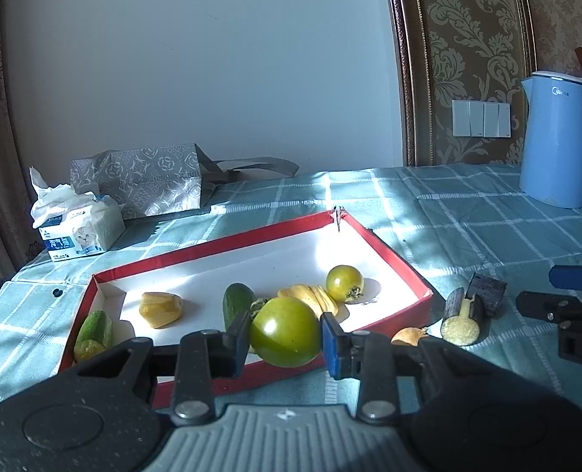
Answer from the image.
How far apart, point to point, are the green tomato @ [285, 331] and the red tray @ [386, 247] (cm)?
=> 19.6 centimeters.
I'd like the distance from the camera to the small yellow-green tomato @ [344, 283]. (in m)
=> 0.275 meters.
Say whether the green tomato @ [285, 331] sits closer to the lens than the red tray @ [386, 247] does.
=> Yes.
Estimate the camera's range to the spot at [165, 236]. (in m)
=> 0.476 meters.
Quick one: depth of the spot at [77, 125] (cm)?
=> 78.8 centimeters.
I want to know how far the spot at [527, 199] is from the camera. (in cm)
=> 44.7 centimeters.
